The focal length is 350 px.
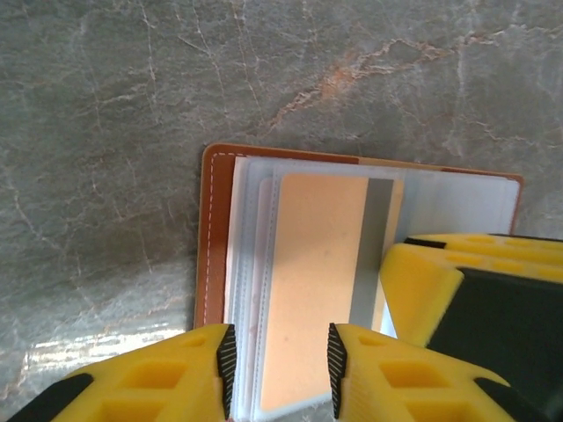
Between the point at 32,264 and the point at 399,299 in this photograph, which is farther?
the point at 399,299

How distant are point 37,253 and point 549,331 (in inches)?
5.41

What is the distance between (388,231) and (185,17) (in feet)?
0.333

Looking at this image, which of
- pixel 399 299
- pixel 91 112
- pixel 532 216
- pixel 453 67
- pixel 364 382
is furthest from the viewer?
pixel 532 216

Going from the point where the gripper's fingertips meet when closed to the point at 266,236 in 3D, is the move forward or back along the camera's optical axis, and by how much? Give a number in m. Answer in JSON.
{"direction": "forward", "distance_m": 0.021}

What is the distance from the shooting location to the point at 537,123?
174mm

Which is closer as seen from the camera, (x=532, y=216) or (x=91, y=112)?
(x=91, y=112)

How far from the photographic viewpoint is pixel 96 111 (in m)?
0.097

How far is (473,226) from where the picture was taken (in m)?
0.158

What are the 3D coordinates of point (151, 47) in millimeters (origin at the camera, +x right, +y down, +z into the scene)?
(-36, -47, 99)

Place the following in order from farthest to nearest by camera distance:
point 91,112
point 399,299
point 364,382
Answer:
point 399,299 > point 91,112 > point 364,382

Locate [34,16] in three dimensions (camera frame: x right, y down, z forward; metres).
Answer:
(-0.062, -0.050, 0.087)

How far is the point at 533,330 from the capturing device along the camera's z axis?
0.086 meters

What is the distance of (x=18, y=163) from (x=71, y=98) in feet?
0.074

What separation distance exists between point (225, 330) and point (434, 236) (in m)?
0.097

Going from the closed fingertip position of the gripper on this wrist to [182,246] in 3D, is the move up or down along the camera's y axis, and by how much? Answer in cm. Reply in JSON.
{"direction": "up", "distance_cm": 2.3}

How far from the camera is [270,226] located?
0.114m

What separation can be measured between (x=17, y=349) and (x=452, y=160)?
178 mm

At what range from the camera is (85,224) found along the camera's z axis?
0.102 meters

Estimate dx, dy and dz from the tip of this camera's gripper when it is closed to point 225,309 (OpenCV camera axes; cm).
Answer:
(-1.9, -0.2, 2.3)

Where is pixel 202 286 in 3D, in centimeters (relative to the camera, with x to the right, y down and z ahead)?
(-2.5, 2.5, 11.6)

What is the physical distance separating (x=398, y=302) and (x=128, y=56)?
0.115 metres

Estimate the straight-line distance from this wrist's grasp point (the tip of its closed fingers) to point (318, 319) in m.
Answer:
0.039

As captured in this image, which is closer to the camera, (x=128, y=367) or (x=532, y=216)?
(x=128, y=367)

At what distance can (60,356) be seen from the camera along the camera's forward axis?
10.7cm

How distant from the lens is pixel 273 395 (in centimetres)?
12.9

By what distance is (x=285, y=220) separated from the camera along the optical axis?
0.115 m
